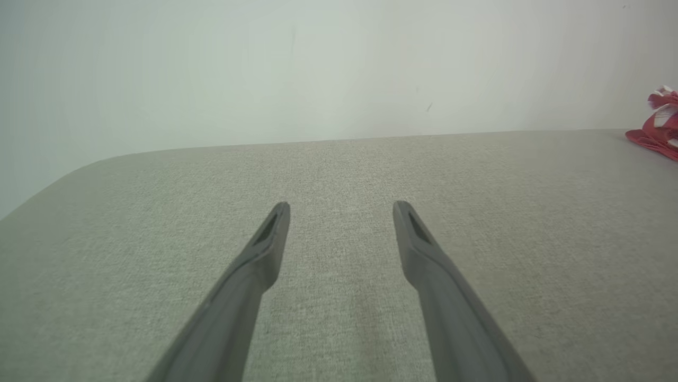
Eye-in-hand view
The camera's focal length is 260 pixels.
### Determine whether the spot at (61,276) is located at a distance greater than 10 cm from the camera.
Yes.

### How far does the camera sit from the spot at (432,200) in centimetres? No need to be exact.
24

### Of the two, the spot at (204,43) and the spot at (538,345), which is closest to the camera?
spot at (538,345)

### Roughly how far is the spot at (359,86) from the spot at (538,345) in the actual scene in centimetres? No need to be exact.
48

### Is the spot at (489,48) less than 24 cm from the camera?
No.

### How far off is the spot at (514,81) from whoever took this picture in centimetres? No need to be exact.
53

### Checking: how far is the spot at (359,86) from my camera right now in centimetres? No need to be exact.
50

